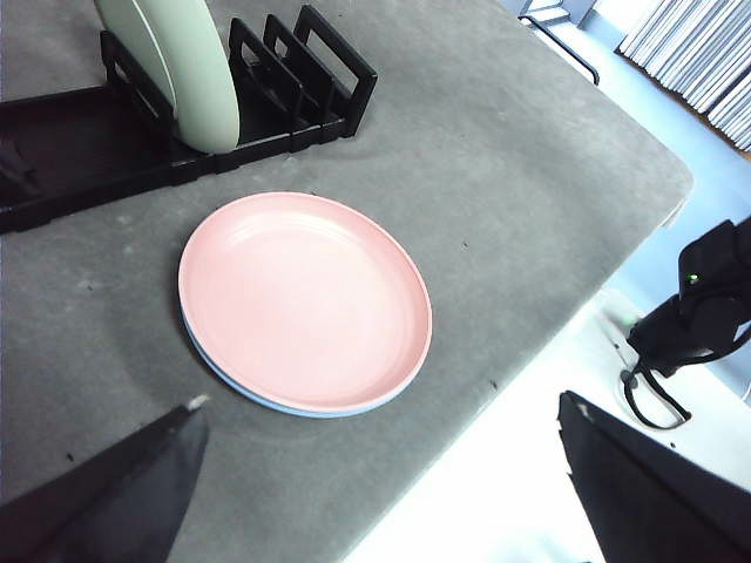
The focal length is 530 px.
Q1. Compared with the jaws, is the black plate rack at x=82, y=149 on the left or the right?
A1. left

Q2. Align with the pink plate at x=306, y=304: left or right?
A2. left

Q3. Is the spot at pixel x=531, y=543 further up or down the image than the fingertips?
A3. down

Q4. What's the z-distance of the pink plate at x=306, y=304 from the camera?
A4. 43.9 cm

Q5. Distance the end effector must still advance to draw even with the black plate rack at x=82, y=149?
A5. 35.5 cm

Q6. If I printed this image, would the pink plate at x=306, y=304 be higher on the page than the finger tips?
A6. yes

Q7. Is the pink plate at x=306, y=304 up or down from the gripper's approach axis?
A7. down

